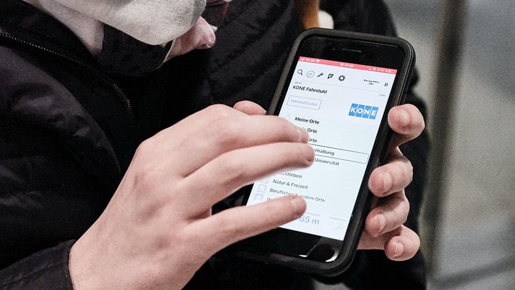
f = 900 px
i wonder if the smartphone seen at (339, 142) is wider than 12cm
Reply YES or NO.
NO.
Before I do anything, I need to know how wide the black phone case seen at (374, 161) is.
About 6.7cm.
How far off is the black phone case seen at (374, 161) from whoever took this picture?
About 50.5cm.
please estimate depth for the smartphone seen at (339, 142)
About 52.3cm.
